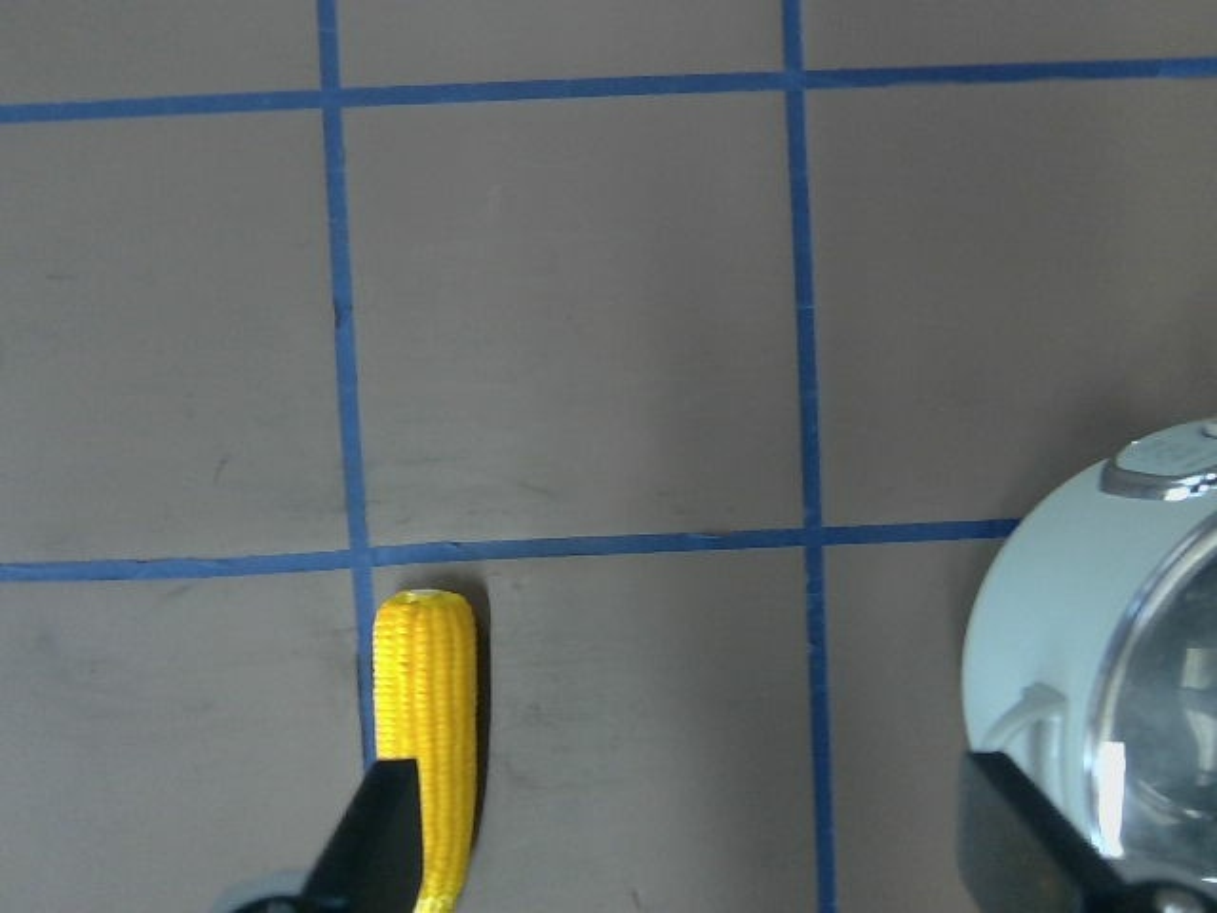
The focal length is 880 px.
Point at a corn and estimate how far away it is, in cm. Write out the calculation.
Location: (424, 651)
Edges: (376, 752), (475, 750)
Span in pixels = sqrt((475 - 376)^2 + (752 - 750)^2) = 99 px
True span ≈ 4.8 cm
Distance = focal length * true span / span in pixels = 880 * 4.8 / 99 = 42.7 cm
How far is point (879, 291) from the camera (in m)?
0.461
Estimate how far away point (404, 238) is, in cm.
45.7
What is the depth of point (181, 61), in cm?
45.2
